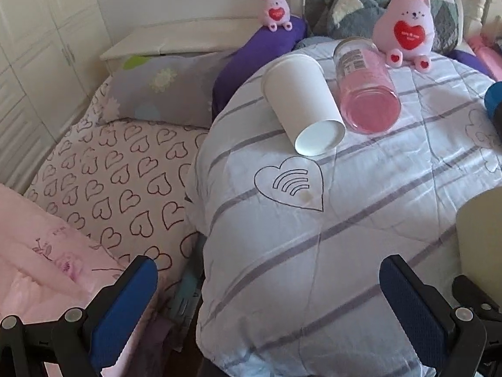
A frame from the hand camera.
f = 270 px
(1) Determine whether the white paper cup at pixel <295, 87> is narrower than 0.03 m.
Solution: no
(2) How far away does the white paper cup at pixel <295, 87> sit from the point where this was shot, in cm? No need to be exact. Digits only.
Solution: 25
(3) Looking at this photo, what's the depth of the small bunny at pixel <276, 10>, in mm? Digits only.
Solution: 806
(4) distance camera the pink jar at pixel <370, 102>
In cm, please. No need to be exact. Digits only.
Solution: 25
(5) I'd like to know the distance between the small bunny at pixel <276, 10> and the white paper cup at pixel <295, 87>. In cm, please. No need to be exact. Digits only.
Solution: 75
